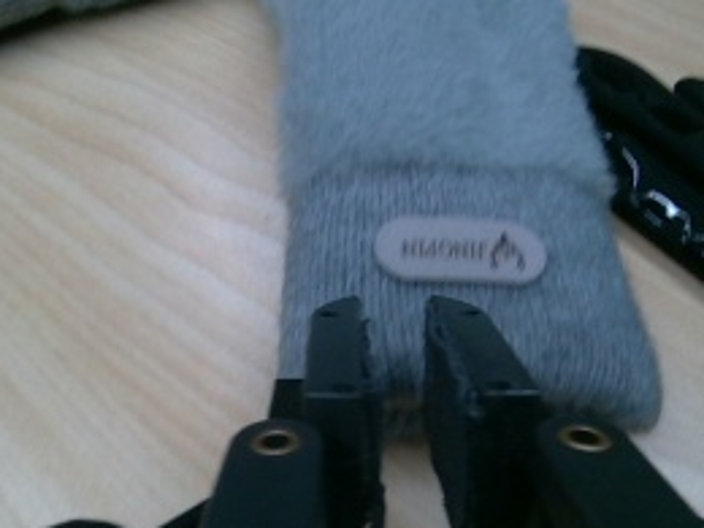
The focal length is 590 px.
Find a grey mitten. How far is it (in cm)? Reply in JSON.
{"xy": [450, 188], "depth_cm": 15.3}
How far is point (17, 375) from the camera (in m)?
0.152
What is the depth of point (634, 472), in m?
0.063
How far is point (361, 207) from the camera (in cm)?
14.5
